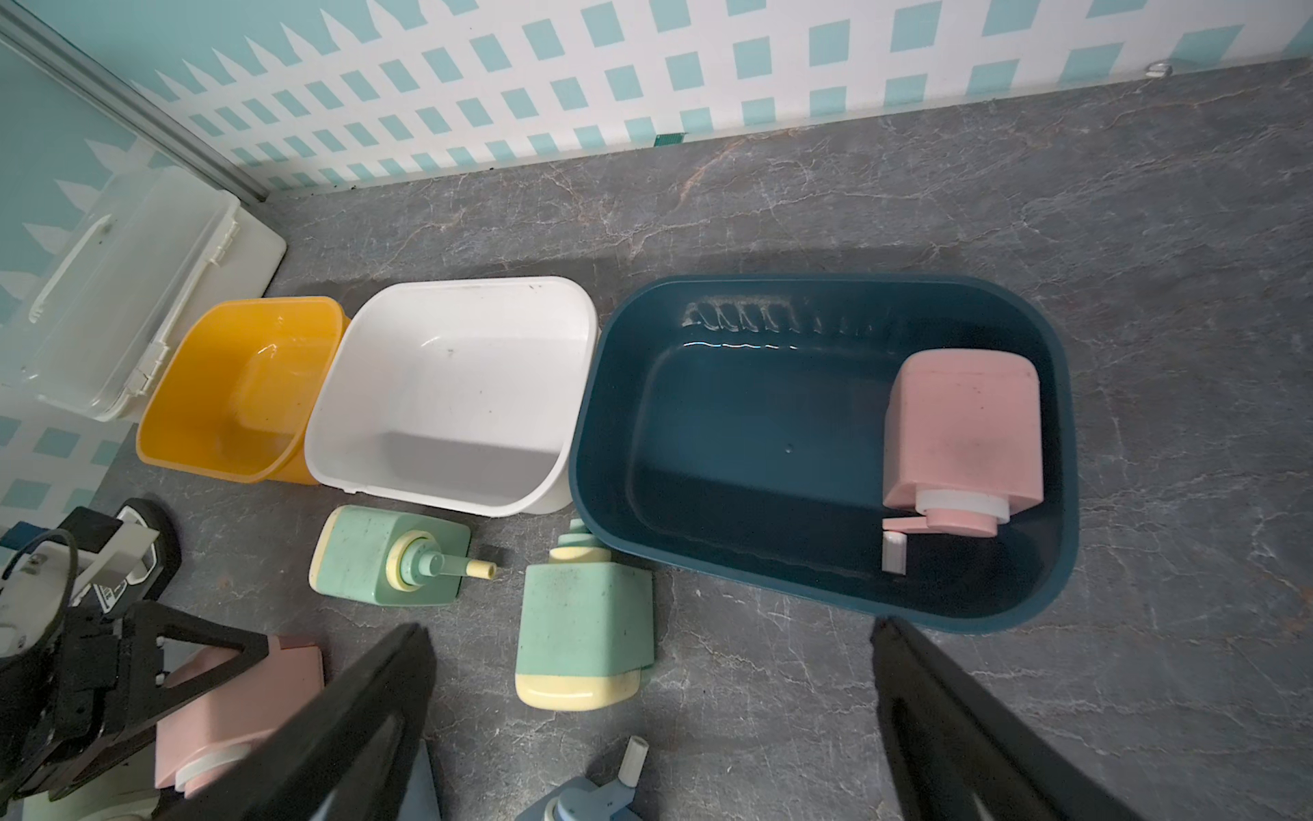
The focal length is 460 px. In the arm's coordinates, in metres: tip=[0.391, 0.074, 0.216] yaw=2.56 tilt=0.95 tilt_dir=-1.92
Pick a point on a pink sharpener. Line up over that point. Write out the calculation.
Pink sharpener: pixel (964, 466)
Going straight down, the gripper lands at: (758, 643)
Gap right in the image: about 0.103 m
Gap up in the image: about 0.067 m
Image right, in the arm's axes = (cos(yaw), sin(yaw)) = (cos(2.56), sin(2.56)) = (-0.836, 0.549)
Image up, in the arm's axes = (-sin(yaw), cos(yaw)) = (-0.549, -0.836)
Move = gap right * image right + gap up * image up = 0.103 * (-0.836, 0.549) + 0.067 * (-0.549, -0.836) = (-0.123, 0.001) m
Goal = tip + move = (0.391, 0.074) + (-0.123, 0.001) = (0.268, 0.075) m
Length of the move = sqrt((-0.123)^2 + 0.001^2) = 0.123 m
Lined up before the move (within 0.02 m)? 0.123 >= 0.02, so no
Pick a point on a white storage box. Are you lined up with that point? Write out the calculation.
White storage box: pixel (444, 414)
Going straight down, the gripper lands at: (758, 643)
Gap right in the image: about -0.262 m
Gap up in the image: about 0.171 m
Image right, in the arm's axes = (cos(yaw), sin(yaw)) = (cos(2.56), sin(2.56)) = (-0.836, 0.549)
Image up, in the arm's axes = (-sin(yaw), cos(yaw)) = (-0.549, -0.836)
Move = gap right * image right + gap up * image up = -0.262 * (-0.836, 0.549) + 0.171 * (-0.549, -0.836) = (0.125, -0.287) m
Goal = tip + move = (0.391, 0.074) + (0.125, -0.287) = (0.516, -0.213) m
Length of the move = sqrt(0.125^2 + (-0.287)^2) = 0.313 m
Lined up (within 0.02 m)? 0.313 >= 0.02, so no
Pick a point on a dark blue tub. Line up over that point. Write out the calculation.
Dark blue tub: pixel (727, 460)
Going straight down, the gripper lands at: (758, 643)
Gap right in the image: about -0.010 m
Gap up in the image: about 0.106 m
Image right, in the arm's axes = (cos(yaw), sin(yaw)) = (cos(2.56), sin(2.56)) = (-0.836, 0.549)
Image up, in the arm's axes = (-sin(yaw), cos(yaw)) = (-0.549, -0.836)
Move = gap right * image right + gap up * image up = -0.010 * (-0.836, 0.549) + 0.106 * (-0.549, -0.836) = (-0.050, -0.094) m
Goal = tip + move = (0.391, 0.074) + (-0.050, -0.094) = (0.341, -0.020) m
Length of the move = sqrt((-0.050)^2 + (-0.094)^2) = 0.106 m
Lined up before the move (within 0.02 m)? 0.106 >= 0.02, so no
